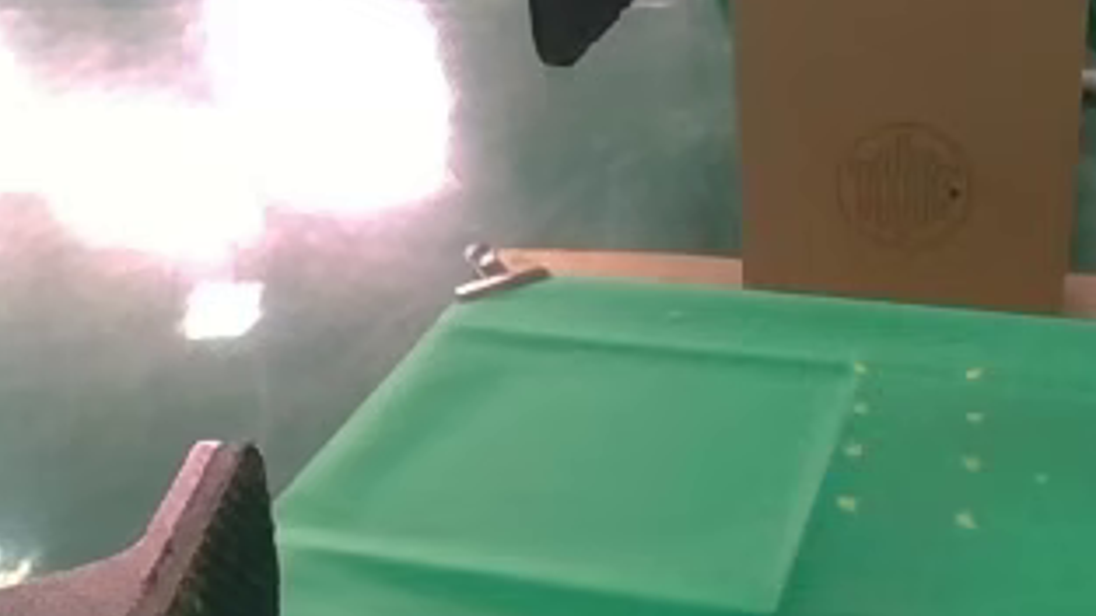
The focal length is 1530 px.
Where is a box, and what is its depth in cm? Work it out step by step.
Pixel: (912, 54)
Edges: (742, 109), (1080, 137)
Size in the image = √((1080 - 742)² + (137 - 109)²) = 339 px
Actual size ≈ 36.4 cm
Depth = focal length × actual size / size in the image = 1530 × 36.4 / 339 = 164.3 cm
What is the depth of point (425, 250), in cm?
252.0
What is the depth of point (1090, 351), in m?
1.031
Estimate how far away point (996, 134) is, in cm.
163.0
